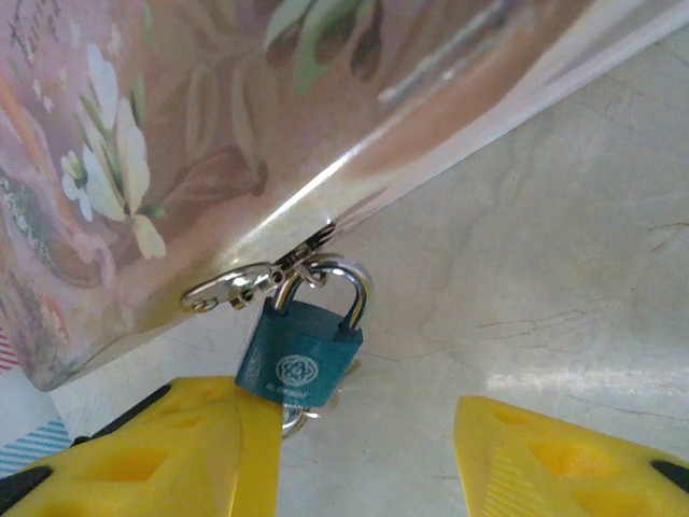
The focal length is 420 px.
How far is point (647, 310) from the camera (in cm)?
10.2
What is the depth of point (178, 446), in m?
0.069
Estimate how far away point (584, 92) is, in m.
0.097
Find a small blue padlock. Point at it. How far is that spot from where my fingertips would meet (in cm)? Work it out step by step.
Where the fingertips would meet: at (346, 419), depth ~ 9.3 cm
Small blue padlock: at (303, 349), depth ~ 9.9 cm
Ahead = object depth - fingertip depth = 9.9 - 9.3 = 0.6 cm
Right of the fingertips ~ -1.0 cm
Down from the fingertips ~ -1.4 cm
Total distance = sqrt(ahead**2 + right**2 + down**2) = sqrt(0.6**2 + (-1.0)**2 + (-1.4)**2) = 1.8 cm
